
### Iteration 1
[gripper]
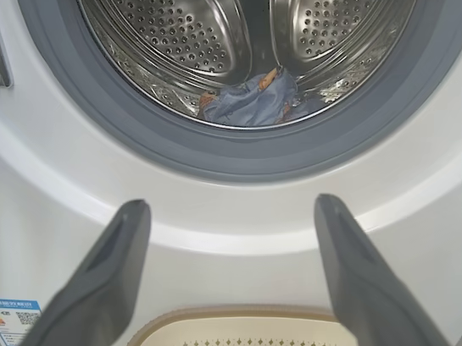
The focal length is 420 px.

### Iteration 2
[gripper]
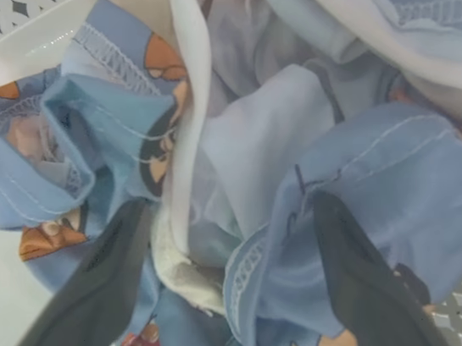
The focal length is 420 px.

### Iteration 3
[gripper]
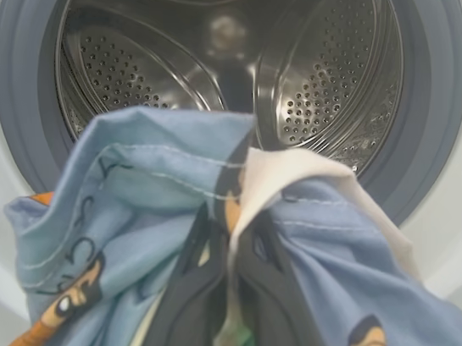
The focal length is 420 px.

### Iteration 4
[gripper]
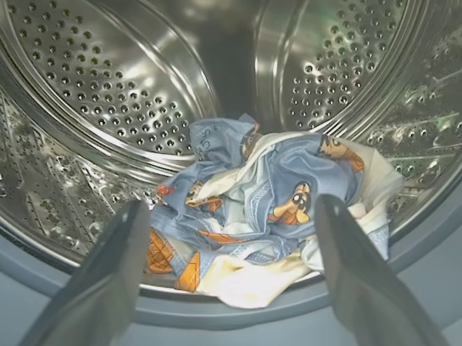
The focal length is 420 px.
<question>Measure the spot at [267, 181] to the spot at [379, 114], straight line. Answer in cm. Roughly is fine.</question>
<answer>about 27 cm</answer>
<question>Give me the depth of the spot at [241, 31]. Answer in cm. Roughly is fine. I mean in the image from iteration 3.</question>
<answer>about 57 cm</answer>
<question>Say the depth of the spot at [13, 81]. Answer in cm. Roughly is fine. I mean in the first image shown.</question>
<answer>about 32 cm</answer>
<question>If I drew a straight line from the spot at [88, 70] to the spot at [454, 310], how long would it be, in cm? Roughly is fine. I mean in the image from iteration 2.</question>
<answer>about 15 cm</answer>
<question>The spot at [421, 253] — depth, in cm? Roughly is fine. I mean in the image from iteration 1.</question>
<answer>about 42 cm</answer>
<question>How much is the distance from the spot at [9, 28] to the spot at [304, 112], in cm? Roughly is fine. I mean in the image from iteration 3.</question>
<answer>about 48 cm</answer>
